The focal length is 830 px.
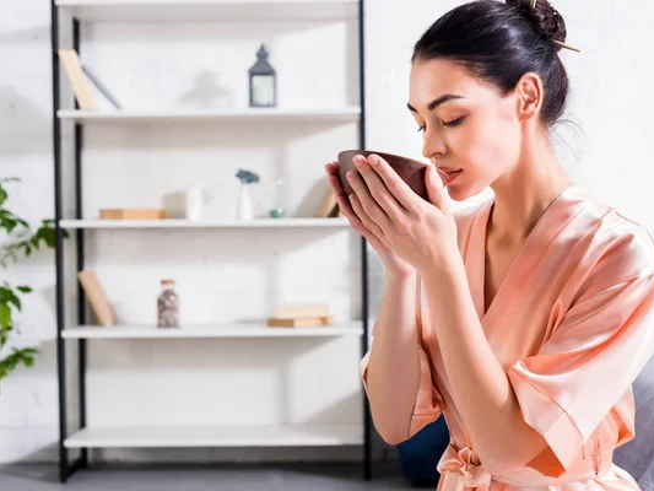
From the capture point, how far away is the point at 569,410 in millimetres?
851

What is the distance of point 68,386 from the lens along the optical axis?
3.38 m

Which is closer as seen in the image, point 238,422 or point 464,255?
point 464,255

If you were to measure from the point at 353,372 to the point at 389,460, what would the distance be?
1.26 ft

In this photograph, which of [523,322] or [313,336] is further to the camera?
[313,336]

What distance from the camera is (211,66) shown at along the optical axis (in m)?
3.39

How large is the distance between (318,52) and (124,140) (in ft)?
2.86

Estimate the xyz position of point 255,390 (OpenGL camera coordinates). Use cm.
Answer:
(-29, -60, -343)

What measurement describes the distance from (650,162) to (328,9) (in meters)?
1.44

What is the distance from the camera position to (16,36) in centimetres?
338

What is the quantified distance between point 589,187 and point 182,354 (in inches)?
70.9

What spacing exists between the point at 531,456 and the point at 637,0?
2.95 meters

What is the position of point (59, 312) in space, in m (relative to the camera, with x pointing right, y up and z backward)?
(-1.00, -0.25, -3.10)

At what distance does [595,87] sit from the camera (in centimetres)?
336

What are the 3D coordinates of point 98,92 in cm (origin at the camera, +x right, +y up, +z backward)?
(-89, 59, -324)

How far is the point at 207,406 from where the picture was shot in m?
3.43

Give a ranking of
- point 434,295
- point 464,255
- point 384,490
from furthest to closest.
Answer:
point 384,490
point 464,255
point 434,295

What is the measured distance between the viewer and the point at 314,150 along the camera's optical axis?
3377 mm

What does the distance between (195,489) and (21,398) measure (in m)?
0.90

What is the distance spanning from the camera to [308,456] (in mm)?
3410

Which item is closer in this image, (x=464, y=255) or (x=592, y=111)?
(x=464, y=255)

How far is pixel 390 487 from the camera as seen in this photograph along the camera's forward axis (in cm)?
300

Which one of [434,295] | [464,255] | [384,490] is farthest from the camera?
[384,490]
